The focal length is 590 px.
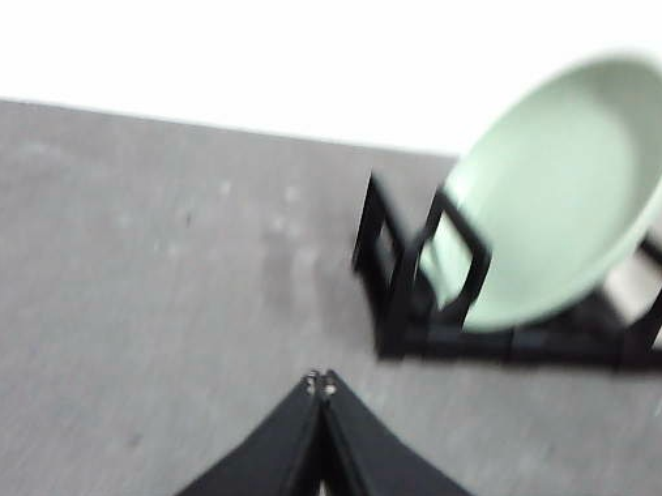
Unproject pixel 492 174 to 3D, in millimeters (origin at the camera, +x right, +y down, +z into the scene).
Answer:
(127, -58, 473)

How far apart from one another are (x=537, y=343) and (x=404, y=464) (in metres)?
0.34

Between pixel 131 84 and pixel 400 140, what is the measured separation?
0.35 meters

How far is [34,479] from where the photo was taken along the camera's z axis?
10.29 inches

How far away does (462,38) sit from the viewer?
2.441 feet

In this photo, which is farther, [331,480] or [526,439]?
[526,439]

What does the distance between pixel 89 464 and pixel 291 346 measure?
0.14 m

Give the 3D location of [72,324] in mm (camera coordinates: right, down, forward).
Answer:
(-159, 47, 362)

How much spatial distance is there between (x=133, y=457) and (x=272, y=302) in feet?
0.53

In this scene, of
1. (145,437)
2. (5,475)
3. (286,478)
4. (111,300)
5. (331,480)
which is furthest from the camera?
(111,300)

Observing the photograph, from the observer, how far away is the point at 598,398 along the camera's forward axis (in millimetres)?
385

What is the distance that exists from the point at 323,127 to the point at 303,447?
71.3cm

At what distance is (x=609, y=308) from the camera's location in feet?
1.44

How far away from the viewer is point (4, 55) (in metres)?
0.70

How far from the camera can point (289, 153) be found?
71.8cm

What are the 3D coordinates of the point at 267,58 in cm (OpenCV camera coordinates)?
(-7.8, -23.1, 73.0)

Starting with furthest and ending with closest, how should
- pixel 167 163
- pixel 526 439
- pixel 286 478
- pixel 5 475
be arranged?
pixel 167 163 > pixel 526 439 > pixel 5 475 > pixel 286 478

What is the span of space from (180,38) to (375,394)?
0.53 m

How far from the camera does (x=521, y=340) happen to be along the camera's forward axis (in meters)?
0.39

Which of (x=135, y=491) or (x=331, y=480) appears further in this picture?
(x=135, y=491)

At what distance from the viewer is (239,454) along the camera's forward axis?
9.1 cm

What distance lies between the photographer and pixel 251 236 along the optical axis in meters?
0.51

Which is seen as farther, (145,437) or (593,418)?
(593,418)
